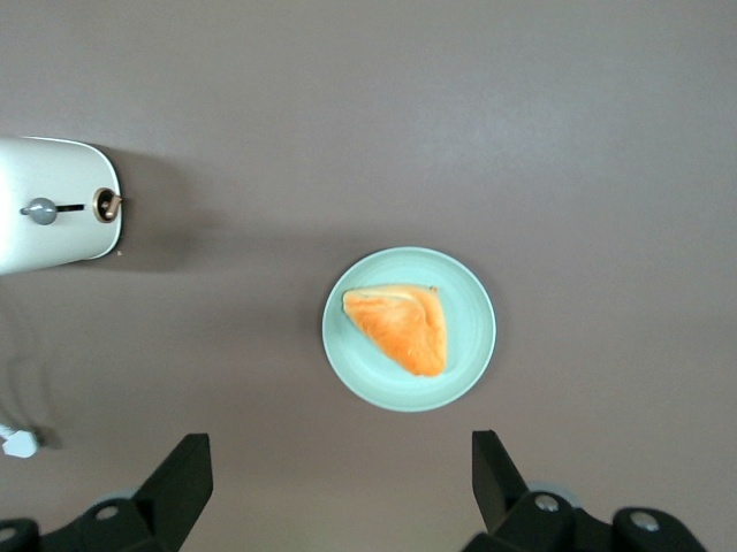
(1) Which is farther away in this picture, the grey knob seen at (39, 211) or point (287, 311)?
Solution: Point (287, 311)
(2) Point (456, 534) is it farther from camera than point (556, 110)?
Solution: Yes
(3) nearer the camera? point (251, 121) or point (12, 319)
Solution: Point (251, 121)
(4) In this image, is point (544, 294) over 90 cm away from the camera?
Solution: No
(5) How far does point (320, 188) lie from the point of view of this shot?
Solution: Around 51.1 cm
